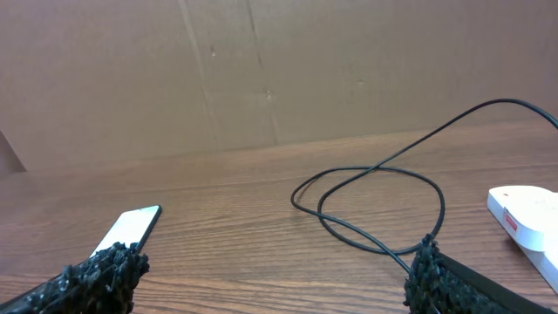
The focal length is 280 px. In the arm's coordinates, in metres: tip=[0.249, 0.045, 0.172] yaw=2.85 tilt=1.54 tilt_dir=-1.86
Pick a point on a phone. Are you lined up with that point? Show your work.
Phone: at (132, 227)
Going straight down, the gripper lands: below the picture
Offset right in the picture ≈ -0.275 m
Offset up in the picture ≈ 0.286 m
Picture right, in the arm's axes = (cos(yaw), sin(yaw)) = (cos(2.85), sin(2.85)) = (-0.958, 0.287)
Picture up, in the arm's axes = (-sin(yaw), cos(yaw)) = (-0.287, -0.958)
Move = offset right * picture right + offset up * picture up = -0.275 * (-0.958, 0.287) + 0.286 * (-0.287, -0.958) = (0.181, -0.353) m
New position = tip + move = (0.249, 0.045) + (0.181, -0.353) = (0.430, -0.308) m
Length of the move = sqrt(0.181^2 + (-0.353)^2) = 0.397 m
Lined up (within 0.02 m)? 0.397 >= 0.02, so no
